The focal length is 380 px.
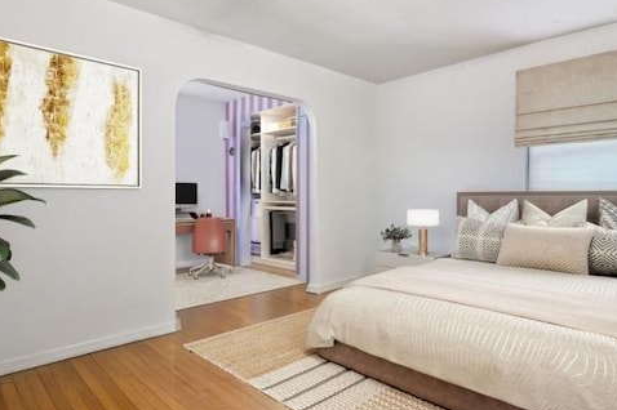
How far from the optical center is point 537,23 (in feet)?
10.1

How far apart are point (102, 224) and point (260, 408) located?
1789 mm

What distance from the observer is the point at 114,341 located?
301 centimetres

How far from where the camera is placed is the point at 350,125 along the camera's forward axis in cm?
474

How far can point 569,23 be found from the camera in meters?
3.05

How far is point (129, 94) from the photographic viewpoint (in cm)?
307

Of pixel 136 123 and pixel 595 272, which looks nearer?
pixel 595 272

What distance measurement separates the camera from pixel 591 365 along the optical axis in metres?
1.45

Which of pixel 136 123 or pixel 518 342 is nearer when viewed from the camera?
pixel 518 342

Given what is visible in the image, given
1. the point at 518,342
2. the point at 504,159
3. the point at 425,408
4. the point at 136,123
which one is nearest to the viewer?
the point at 518,342

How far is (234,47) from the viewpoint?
143 inches

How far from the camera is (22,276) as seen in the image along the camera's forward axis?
8.73 ft

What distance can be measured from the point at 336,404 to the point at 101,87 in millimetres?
2681

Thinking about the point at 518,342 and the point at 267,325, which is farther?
the point at 267,325

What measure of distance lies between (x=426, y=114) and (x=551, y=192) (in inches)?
67.4

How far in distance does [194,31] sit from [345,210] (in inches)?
98.6

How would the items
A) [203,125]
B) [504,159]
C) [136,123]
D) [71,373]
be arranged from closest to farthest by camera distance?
[71,373] → [136,123] → [504,159] → [203,125]

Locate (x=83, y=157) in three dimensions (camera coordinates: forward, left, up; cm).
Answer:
(288, 158, 34)

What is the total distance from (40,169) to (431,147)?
12.0 feet

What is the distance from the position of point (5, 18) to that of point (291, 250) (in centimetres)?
456

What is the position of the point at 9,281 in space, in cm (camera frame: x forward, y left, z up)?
(264, 187, -48)

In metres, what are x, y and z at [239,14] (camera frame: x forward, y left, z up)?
(3.10, 0.54, 1.53)

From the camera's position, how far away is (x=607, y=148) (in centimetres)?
315
